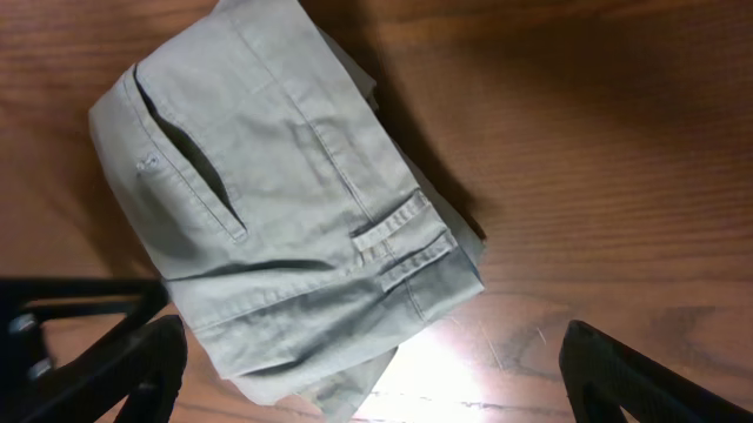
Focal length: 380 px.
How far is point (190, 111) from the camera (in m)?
0.229
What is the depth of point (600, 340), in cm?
8.1
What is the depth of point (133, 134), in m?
0.236
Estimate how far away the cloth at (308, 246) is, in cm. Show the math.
Actual size ≈ 24.6 cm
Edges: (171, 40), (386, 363)
Size in the image = √((386 − 171)² + (363 − 40)²) = 388 px
Depth = focal length × actual size / size in the image = 380 × 24.6 / 388 = 24.1 cm
